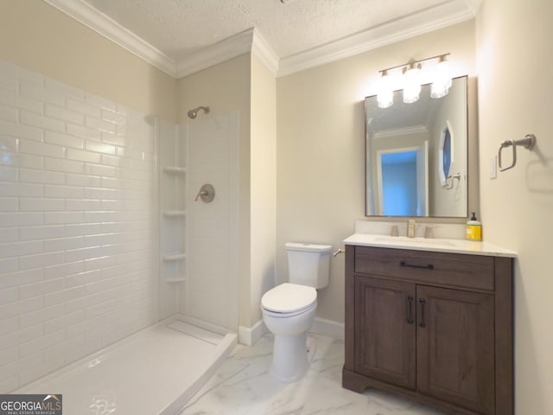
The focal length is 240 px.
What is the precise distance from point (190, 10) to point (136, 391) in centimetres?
241

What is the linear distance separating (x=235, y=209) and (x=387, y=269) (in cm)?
119

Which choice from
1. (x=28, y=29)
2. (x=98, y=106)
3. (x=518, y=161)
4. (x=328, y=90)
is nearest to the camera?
(x=518, y=161)

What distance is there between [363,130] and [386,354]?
153 cm

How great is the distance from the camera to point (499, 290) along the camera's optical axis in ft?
3.54

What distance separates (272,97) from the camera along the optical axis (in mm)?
2174

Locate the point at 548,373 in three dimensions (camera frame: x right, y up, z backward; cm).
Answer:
(93, -57, -81)

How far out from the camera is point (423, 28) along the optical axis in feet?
5.42

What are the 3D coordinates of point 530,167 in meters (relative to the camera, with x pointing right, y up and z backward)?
(1.01, 0.16, -0.93)

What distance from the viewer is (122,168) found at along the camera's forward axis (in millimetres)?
1808

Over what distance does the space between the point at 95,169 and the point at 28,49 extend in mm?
715

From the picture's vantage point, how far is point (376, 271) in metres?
1.34

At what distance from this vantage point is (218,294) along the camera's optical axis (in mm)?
2018

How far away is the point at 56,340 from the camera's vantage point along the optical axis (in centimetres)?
144

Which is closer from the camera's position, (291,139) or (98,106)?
(98,106)

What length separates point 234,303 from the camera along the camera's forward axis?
76.4 inches

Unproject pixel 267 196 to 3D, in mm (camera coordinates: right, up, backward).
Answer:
(-81, 96, -2098)

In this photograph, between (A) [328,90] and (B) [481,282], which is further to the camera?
(A) [328,90]

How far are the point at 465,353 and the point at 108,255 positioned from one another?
2.25 meters

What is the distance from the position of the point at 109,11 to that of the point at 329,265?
243cm

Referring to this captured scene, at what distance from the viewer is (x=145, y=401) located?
1.26 metres

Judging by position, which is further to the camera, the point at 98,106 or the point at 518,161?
the point at 98,106

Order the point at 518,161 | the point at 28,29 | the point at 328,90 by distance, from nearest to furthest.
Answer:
the point at 518,161, the point at 28,29, the point at 328,90
